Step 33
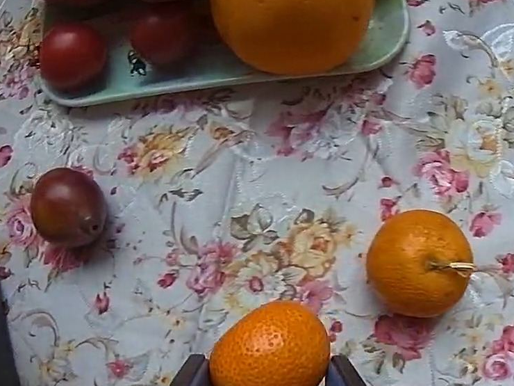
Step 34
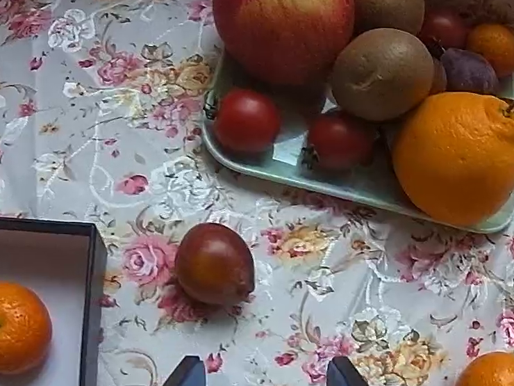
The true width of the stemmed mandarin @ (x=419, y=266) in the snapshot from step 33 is 41 millimeters.
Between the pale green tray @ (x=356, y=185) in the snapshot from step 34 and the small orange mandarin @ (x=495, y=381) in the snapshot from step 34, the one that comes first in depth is the small orange mandarin.
